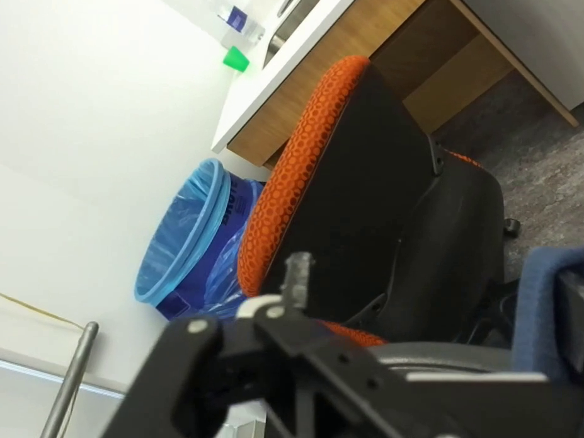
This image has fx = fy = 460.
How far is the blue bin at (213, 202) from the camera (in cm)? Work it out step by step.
Actual size ≈ 47.0 cm
Edges: (158, 309), (229, 173)
Size in the image = √((229 - 158)² + (309 - 173)²) = 153 px
Distance = focal length · actual size / size in the image = 460 · 47.0 / 153 = 141.3 cm
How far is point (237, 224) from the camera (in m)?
1.401
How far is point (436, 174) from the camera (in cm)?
89.8
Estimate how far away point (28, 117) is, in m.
1.445
